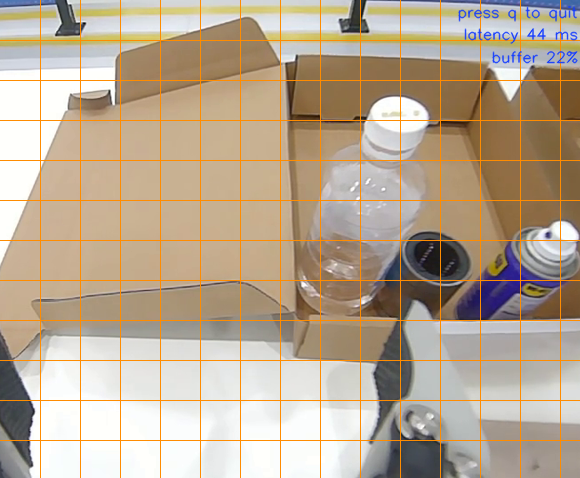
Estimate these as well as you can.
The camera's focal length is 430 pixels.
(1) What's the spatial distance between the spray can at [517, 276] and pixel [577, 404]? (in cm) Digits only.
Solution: 12.7
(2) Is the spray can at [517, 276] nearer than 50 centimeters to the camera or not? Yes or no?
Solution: Yes
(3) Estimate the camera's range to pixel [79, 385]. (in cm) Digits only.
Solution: 30.6
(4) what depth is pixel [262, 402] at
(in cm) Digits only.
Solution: 32.1
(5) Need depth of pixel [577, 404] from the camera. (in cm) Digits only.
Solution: 35.3
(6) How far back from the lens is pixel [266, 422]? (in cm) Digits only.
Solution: 31.2
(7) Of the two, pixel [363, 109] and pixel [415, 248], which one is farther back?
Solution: pixel [363, 109]
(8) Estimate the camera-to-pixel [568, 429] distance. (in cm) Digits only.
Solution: 33.9
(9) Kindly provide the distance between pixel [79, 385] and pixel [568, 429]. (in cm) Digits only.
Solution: 37.7
